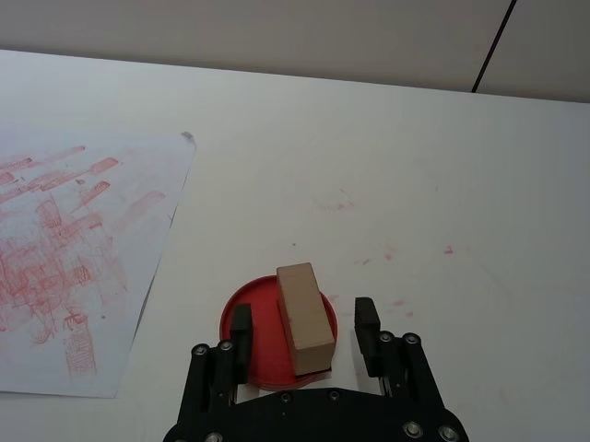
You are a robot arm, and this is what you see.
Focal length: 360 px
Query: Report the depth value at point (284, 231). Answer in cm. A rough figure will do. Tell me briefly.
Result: That's 25 cm.
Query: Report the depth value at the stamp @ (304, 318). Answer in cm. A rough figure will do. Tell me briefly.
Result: That's 16 cm.
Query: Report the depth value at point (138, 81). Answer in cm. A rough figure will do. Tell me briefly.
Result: That's 36 cm.
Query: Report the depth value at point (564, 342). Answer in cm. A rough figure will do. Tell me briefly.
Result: That's 20 cm.
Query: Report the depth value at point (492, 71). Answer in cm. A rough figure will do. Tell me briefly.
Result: That's 35 cm.
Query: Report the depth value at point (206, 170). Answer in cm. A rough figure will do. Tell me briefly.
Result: That's 29 cm.
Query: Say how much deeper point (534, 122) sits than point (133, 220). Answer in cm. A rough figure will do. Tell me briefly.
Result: My estimate is 8 cm.
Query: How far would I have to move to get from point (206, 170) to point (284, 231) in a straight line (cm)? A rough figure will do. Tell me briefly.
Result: About 9 cm, straight-line.
